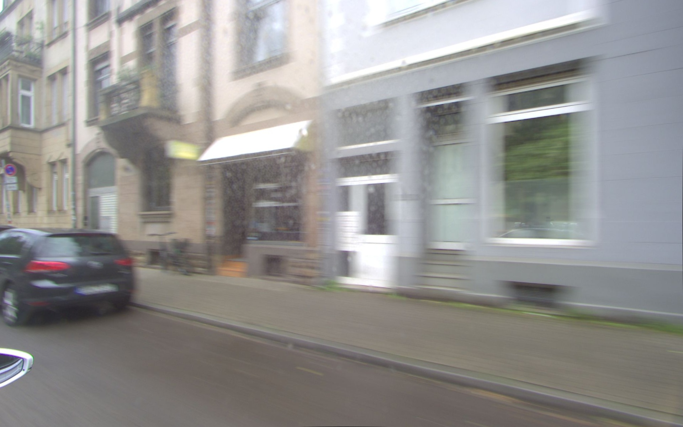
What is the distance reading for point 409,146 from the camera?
6496 millimetres

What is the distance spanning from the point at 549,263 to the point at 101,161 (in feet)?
48.8

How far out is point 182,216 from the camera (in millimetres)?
9830

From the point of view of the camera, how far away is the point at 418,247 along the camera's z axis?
651 cm

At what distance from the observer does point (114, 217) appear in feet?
41.6

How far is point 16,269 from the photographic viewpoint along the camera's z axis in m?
5.29

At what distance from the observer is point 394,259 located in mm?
6570

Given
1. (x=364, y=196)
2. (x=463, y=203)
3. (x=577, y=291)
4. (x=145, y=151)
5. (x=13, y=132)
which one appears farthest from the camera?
(x=13, y=132)

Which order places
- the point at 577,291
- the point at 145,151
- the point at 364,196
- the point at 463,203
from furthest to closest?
the point at 145,151 → the point at 364,196 → the point at 463,203 → the point at 577,291

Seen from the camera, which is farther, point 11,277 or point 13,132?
point 13,132

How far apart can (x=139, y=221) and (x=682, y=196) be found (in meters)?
12.5

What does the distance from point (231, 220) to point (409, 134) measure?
5.53m

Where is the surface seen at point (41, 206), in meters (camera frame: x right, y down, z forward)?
(-13.76, -0.58, 15.97)

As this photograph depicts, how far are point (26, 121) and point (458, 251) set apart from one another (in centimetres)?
2082

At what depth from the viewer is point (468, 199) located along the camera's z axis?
6.86 metres

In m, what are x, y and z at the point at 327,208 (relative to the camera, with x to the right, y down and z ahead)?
(-0.30, -0.23, 7.47)

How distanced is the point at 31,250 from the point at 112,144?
20.2 ft

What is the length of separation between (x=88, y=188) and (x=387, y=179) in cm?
1281

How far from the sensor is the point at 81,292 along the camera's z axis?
5454 mm

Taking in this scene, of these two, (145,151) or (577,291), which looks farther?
(145,151)

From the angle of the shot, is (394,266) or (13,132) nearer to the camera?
(394,266)

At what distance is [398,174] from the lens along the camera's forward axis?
6.62m

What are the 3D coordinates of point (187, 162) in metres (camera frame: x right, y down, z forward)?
(-4.28, -1.53, 9.68)
